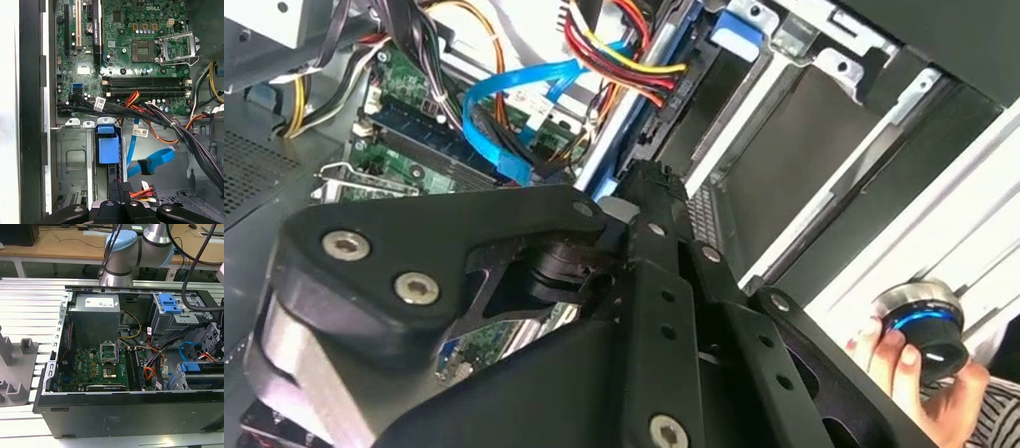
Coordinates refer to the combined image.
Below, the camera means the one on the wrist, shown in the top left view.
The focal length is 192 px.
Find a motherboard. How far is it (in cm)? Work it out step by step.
Pixel: (146, 43)
Endpoints: (56, 57), (190, 57)
Size in the image = 190 − 56 = 134 px
True size ≈ 23.4 cm
Distance = focal length × true size / size in the image = 192 × 23.4 / 134 = 33.5 cm
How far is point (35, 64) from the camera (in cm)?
18.1
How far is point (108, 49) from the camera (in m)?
0.348
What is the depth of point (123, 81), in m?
0.337
